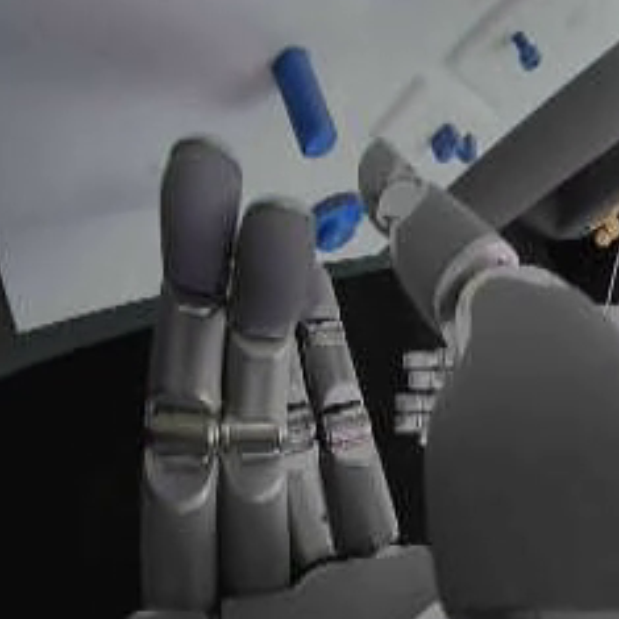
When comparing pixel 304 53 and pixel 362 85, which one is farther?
pixel 362 85

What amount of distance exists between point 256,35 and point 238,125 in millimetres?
45

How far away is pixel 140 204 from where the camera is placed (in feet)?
0.619

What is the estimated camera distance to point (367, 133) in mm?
228

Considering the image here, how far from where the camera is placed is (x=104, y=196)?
0.552 ft

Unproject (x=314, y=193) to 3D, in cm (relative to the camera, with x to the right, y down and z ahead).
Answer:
(0.3, -7.1, 27.0)

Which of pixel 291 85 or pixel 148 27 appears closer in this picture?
pixel 148 27

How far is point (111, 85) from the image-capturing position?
124mm

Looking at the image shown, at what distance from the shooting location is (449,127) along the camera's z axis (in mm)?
240

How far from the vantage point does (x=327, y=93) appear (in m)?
0.183

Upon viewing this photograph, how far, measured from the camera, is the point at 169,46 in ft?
0.404

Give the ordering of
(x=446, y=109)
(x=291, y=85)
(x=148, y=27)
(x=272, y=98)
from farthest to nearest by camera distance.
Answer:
(x=446, y=109) → (x=272, y=98) → (x=291, y=85) → (x=148, y=27)

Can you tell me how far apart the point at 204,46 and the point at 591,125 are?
499 millimetres

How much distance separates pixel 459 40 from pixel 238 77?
0.422 ft

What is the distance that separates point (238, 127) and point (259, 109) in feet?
0.044

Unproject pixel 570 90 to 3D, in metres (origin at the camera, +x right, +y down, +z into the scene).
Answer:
(0.250, -0.188, 0.268)

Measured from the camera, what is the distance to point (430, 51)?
178 millimetres

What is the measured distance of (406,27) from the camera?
158 millimetres

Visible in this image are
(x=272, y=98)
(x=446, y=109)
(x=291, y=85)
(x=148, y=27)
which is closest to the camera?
(x=148, y=27)

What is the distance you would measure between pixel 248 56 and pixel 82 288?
0.528 feet

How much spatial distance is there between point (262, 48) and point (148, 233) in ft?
0.378

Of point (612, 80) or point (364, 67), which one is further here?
point (612, 80)

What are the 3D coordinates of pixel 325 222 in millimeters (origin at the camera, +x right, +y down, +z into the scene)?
(12, -56, 285)
